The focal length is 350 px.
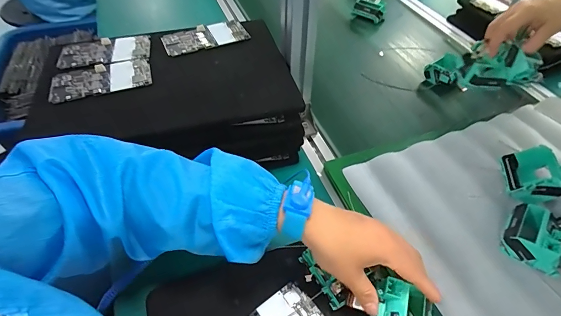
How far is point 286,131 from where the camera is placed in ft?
1.528

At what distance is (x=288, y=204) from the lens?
0.316 metres

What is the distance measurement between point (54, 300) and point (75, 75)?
1.101 ft

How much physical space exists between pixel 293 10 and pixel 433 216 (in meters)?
0.326

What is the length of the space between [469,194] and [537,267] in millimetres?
114

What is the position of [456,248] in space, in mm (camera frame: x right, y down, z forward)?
(209, 108, 417)

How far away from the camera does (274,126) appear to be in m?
0.457

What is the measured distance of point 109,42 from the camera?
0.527m

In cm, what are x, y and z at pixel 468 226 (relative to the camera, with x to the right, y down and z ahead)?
(23.6, 8.6, 43.9)

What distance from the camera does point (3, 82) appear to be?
0.832 meters

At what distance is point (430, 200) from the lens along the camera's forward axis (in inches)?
18.50

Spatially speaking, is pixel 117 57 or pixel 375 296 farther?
pixel 117 57

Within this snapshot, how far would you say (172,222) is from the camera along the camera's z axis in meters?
0.319

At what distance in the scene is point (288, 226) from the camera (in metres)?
0.320

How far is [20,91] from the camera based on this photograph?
0.821m

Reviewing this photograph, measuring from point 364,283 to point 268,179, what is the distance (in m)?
0.137

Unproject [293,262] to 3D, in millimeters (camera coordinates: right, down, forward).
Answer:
(15, 124, 411)

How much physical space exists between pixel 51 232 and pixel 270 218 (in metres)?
0.180

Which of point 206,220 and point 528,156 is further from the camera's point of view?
point 528,156

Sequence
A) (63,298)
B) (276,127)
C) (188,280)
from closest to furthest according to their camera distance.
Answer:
(63,298) → (188,280) → (276,127)

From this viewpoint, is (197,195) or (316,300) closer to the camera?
(197,195)

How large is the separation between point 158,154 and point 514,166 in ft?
1.508

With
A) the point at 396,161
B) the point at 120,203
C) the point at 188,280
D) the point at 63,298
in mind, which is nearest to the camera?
the point at 63,298
